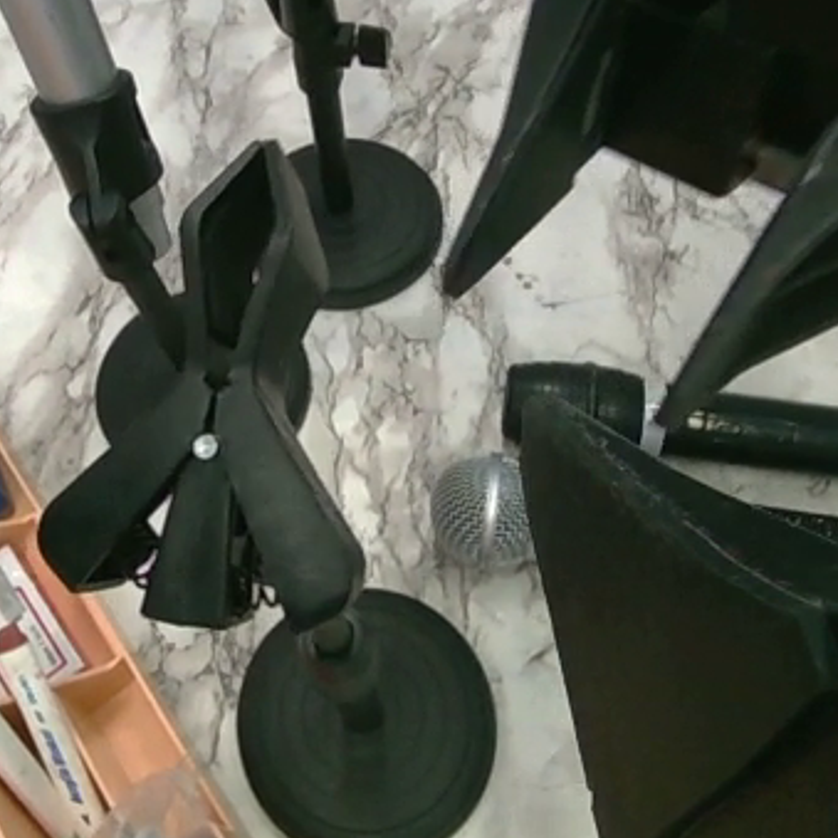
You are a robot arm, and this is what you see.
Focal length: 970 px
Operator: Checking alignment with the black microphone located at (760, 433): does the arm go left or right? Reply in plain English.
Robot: To center on the black microphone located at (760, 433), the arm must translate right.
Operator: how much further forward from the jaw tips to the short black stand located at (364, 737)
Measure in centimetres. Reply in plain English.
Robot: To be level with the short black stand located at (364, 737), the gripper must still advance 3.5 centimeters.
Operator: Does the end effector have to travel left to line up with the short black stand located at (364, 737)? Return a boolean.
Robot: False
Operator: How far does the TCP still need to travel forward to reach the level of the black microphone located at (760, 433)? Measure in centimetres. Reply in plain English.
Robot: Projected onto the approach axis, the distance from the fingertips to the black microphone located at (760, 433) comes to 14.8 centimeters.
